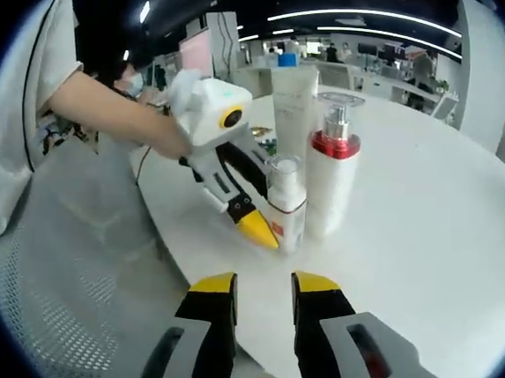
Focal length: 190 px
(1) For this image, determine the depth of the small white bottle at <286, 190>.
[a] 24.4 centimetres
[b] 8.8 centimetres
[c] 14.7 centimetres
Solution: c
(2) Hey, how wide's the small white bottle at <286, 190>?
[a] 6.5 centimetres
[b] 3.2 centimetres
Solution: b
